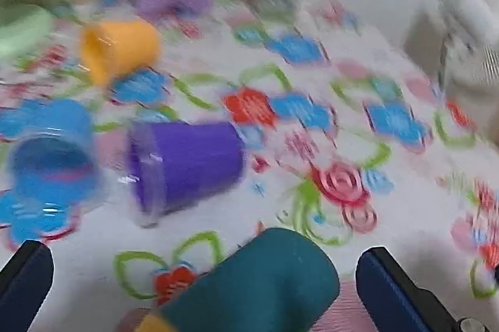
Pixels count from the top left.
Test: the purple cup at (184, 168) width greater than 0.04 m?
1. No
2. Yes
2. Yes

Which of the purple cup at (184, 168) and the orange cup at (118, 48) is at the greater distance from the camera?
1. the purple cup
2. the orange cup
2. the orange cup

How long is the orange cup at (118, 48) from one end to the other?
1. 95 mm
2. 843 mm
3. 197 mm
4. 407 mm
1. 95 mm

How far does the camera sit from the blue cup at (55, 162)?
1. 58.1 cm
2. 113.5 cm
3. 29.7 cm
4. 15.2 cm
3. 29.7 cm

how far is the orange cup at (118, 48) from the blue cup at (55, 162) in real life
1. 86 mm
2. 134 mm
2. 134 mm

